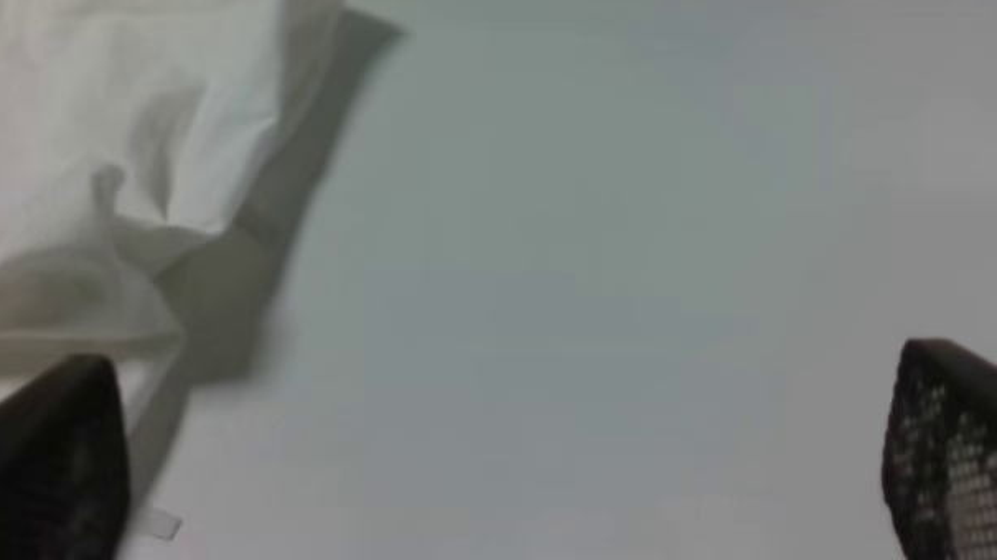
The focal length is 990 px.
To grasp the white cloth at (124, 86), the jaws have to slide left.
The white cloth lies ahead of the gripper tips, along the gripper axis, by 33.8 centimeters.
